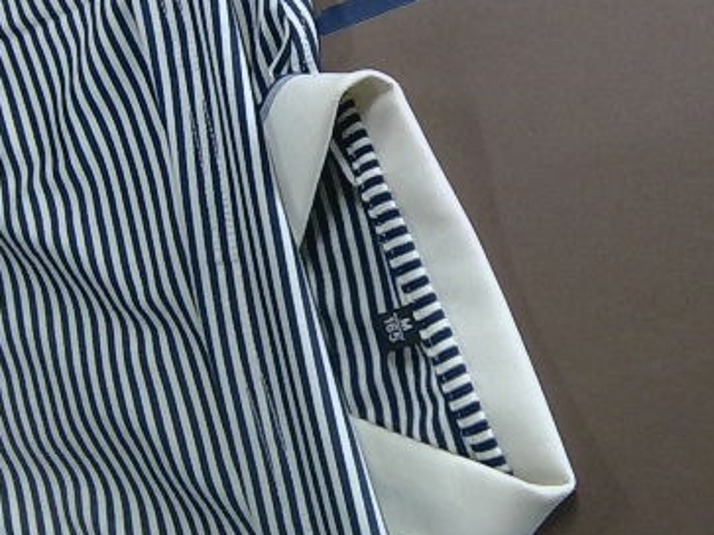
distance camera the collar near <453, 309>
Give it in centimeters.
31.3cm
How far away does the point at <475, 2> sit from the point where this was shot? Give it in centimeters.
32.7cm
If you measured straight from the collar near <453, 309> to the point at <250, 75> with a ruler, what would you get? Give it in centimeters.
11.0cm
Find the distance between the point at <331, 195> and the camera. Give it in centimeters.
32.8cm
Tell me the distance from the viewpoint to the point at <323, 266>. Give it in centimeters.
33.1cm
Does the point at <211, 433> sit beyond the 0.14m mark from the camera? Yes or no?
Yes
